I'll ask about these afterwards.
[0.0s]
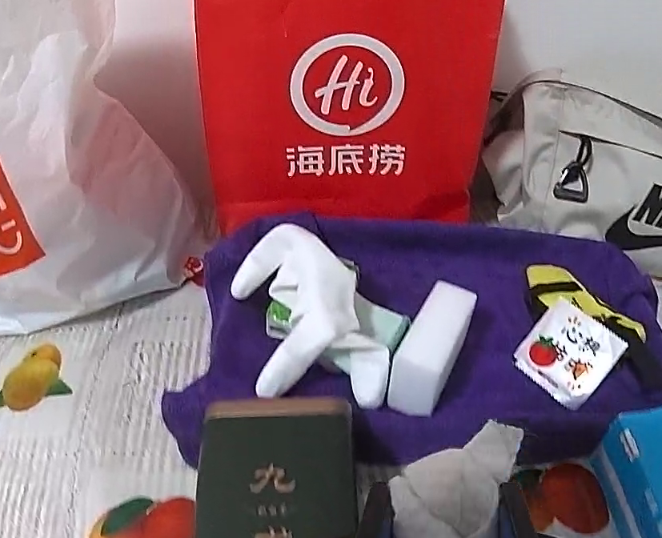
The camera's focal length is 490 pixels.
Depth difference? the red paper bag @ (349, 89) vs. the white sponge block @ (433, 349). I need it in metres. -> Roughly 0.077 m
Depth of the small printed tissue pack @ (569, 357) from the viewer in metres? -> Roughly 0.310 m
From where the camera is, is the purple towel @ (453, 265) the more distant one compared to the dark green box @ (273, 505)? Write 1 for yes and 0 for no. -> 1
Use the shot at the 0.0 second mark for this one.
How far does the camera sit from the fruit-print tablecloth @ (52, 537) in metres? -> Roughly 0.243 m
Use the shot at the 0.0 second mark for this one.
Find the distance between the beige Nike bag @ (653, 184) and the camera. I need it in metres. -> Roughly 0.386 m
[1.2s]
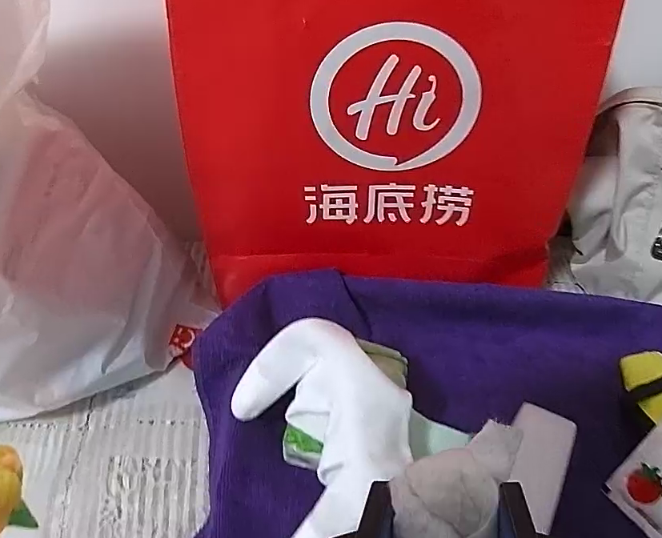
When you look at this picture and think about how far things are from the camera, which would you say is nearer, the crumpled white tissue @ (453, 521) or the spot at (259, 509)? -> The crumpled white tissue @ (453, 521)
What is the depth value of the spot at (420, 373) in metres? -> Roughly 0.295 m
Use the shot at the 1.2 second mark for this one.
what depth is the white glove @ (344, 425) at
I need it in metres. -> Roughly 0.208 m
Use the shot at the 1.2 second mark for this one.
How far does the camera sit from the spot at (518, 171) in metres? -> Roughly 0.262 m
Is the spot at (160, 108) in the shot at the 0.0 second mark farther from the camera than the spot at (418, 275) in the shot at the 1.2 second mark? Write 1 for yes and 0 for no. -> 1
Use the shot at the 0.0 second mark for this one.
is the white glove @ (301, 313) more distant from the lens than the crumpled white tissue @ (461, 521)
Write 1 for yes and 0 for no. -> 1
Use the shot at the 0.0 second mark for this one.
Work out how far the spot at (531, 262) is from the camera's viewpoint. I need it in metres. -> Roughly 0.420 m
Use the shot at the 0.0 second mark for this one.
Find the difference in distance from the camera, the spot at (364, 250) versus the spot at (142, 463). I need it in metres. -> Roughly 0.145 m
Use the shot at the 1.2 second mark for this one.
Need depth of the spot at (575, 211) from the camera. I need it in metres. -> Roughly 0.326 m
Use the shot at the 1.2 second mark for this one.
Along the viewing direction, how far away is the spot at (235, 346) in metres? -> Roughly 0.267 m
